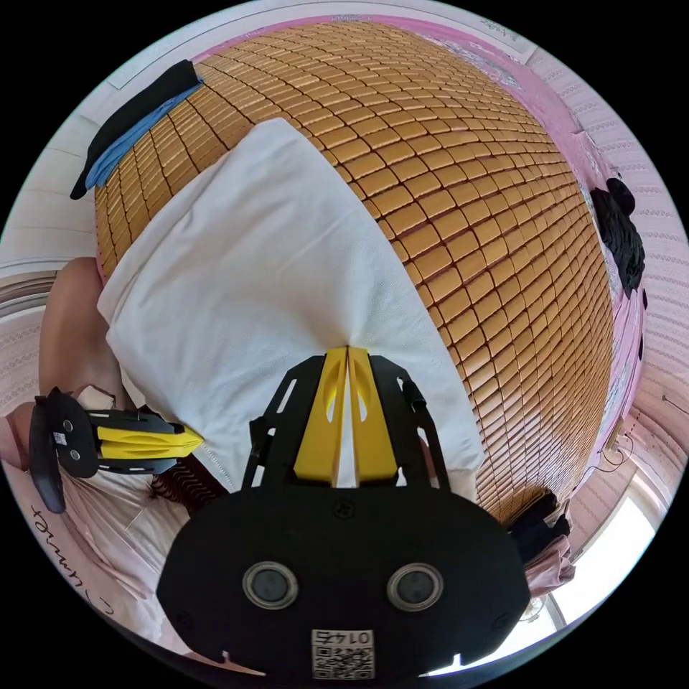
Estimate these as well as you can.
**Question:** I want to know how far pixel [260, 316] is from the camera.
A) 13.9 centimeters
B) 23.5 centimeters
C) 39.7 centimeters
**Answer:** A

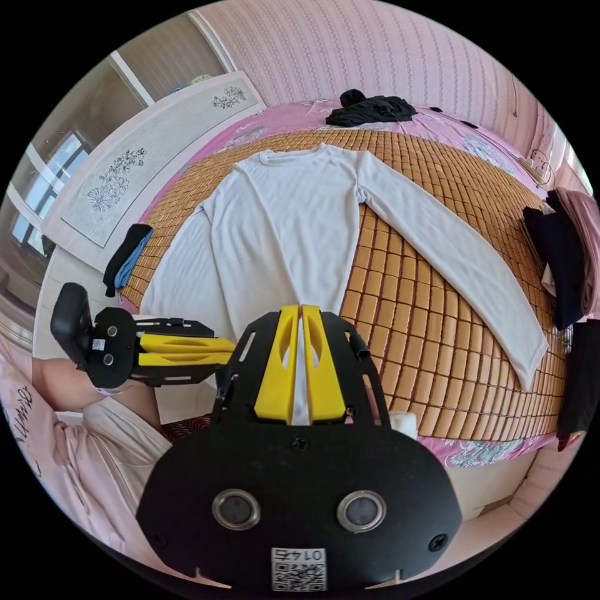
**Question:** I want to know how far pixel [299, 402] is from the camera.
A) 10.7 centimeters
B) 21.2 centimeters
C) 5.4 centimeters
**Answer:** B

